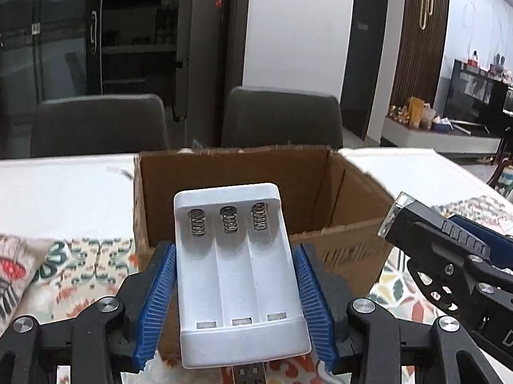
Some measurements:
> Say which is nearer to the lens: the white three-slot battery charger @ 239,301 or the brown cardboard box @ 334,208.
the white three-slot battery charger
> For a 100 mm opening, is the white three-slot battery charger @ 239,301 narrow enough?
yes
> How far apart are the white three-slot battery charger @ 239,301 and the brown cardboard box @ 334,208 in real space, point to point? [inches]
11.0 in
